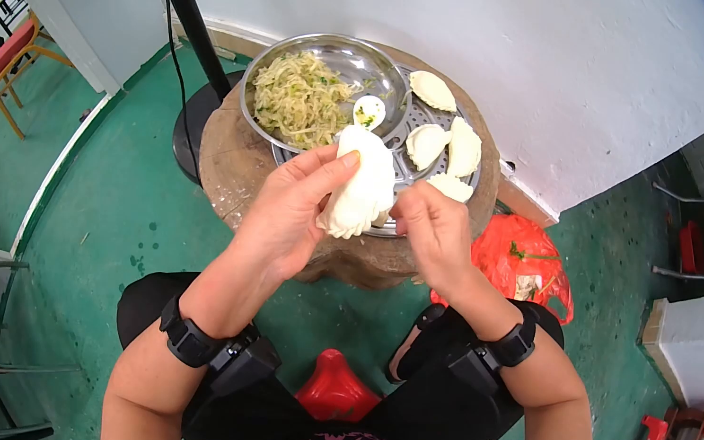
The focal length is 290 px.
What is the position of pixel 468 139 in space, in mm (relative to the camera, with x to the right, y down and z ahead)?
(172, -120, 395)

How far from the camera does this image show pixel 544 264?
0.67m

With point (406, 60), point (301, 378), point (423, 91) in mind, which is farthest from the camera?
point (301, 378)

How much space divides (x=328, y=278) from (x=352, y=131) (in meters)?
0.53

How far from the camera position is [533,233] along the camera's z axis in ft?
2.33

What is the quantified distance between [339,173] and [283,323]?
548 mm

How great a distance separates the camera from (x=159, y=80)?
2.677 ft

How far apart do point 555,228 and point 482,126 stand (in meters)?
0.69

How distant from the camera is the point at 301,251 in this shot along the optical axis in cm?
21.5

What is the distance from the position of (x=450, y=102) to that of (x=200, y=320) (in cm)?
44.0

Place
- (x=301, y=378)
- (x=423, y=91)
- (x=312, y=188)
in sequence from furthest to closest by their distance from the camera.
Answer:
(x=301, y=378), (x=423, y=91), (x=312, y=188)

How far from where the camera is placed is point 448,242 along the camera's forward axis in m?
0.22

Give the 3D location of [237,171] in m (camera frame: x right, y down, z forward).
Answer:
(-0.146, -0.064, 0.351)

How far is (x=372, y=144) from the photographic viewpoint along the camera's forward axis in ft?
0.72

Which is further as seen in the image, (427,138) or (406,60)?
(406,60)

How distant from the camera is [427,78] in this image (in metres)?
0.42

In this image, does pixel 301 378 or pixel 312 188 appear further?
pixel 301 378

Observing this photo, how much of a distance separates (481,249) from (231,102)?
0.66 meters

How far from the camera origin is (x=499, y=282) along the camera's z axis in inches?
24.95

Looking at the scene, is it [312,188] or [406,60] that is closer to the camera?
[312,188]

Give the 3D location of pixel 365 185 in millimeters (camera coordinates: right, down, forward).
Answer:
(10, -25, 212)

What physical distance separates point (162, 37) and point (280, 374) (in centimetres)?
121.7

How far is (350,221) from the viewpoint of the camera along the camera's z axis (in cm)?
22.2
